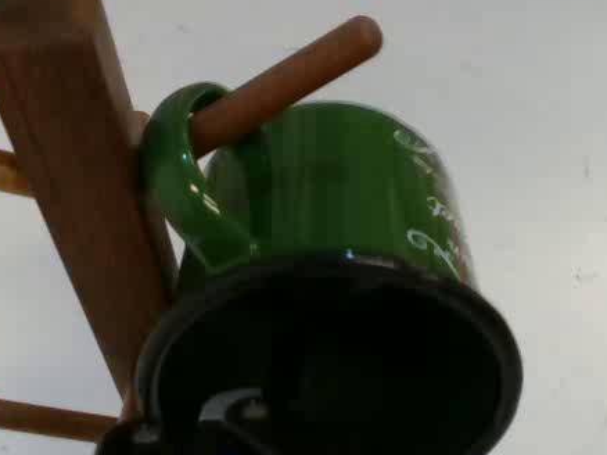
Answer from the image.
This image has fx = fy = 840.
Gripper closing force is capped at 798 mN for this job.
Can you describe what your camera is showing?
A glossy green mug with a dark rim hangs by its handle from a peg on a brown wooden stand, against a pale background.
In this picture, how far from the camera is the wooden mug tree located at (69, 158), in centimetres? Just the number.
17.6
the depth at the spot at pixel (295, 18), in centimetres? Just the number.
69.1
Need depth of the spot at pixel (567, 418) from the camera. (Unit: centimetres) Just the number.
44.2
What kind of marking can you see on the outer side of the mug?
White, curly, script-like markings.
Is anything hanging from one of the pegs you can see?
Yes, a mug.
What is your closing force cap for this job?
798 mN
